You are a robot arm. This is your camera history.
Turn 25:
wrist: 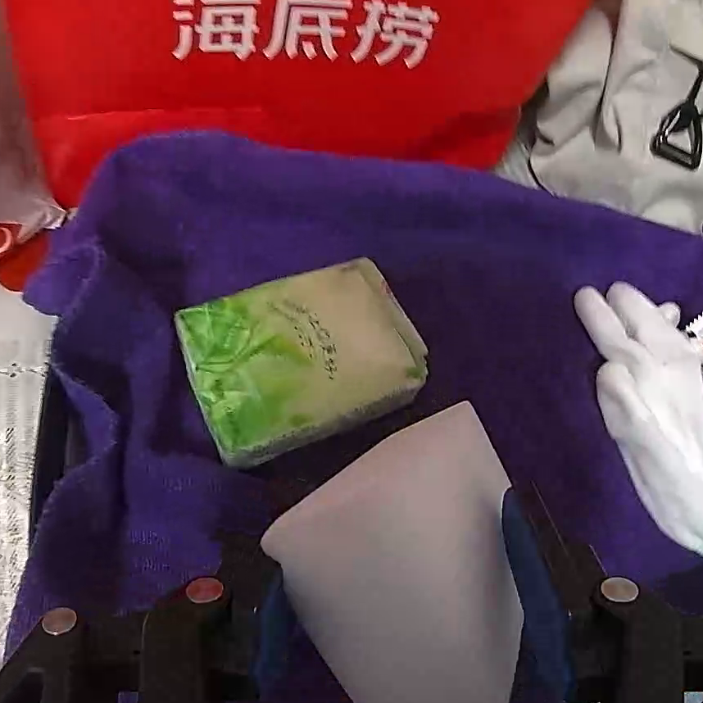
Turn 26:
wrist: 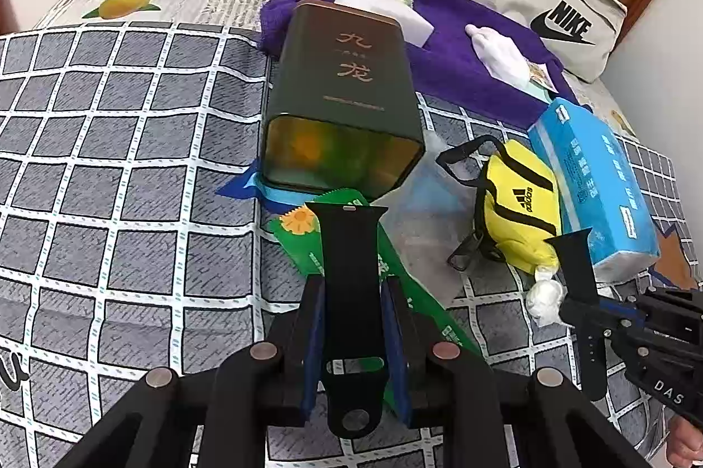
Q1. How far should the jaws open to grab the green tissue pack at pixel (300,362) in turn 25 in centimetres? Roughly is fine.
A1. 8 centimeters

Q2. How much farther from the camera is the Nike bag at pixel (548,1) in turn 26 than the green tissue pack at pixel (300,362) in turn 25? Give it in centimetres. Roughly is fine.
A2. 23 centimeters

